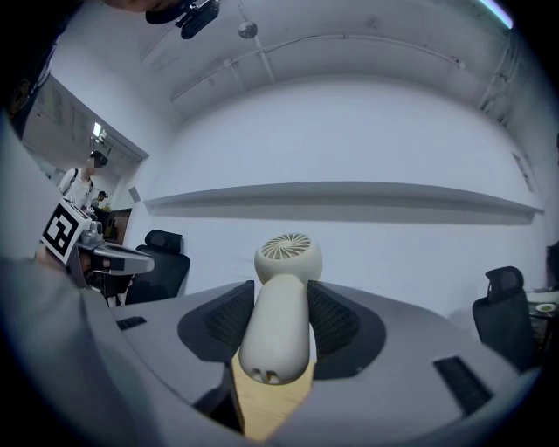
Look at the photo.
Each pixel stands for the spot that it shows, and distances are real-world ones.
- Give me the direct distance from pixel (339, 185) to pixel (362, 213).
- 204 millimeters
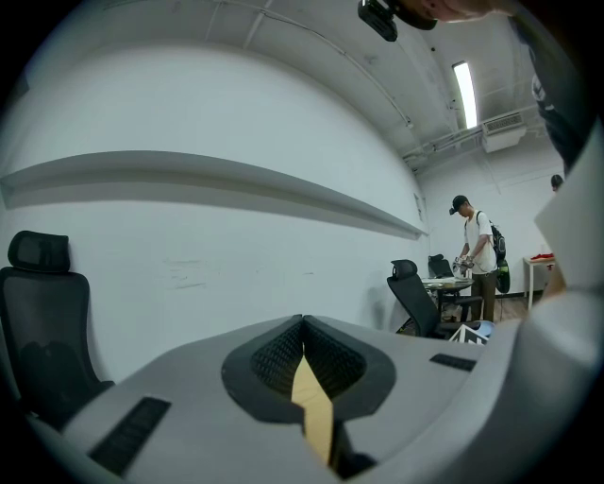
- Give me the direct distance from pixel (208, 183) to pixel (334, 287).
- 947 millimeters
